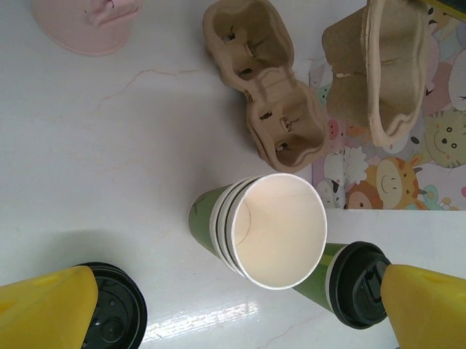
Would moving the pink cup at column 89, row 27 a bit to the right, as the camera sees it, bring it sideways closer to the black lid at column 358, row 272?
Yes

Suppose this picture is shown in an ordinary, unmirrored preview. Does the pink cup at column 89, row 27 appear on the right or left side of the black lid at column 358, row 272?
Left

